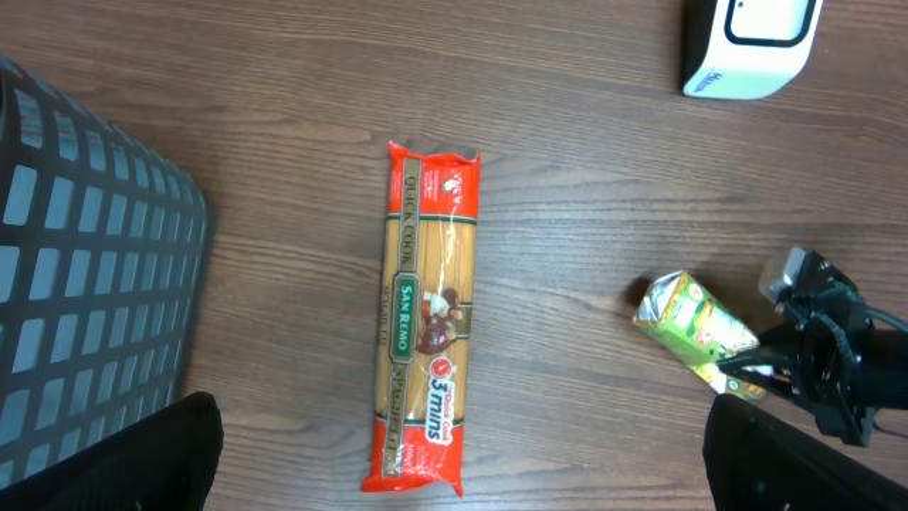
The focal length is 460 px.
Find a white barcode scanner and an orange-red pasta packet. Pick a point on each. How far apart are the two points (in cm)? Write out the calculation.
White barcode scanner: pixel (748, 34), depth ≈ 39.0 cm
Orange-red pasta packet: pixel (433, 196), depth ≈ 41.7 cm
Gap across the image ≈ 30.3 cm
Depth gap = 41.7 − 39.0 = 2.7 cm
Straight-line distance = √(gap across the image² + depth gap²) = √(30.3² + 2.7²) = 30.4 cm
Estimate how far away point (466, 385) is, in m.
0.42
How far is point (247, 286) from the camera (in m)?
0.44
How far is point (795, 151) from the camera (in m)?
0.46
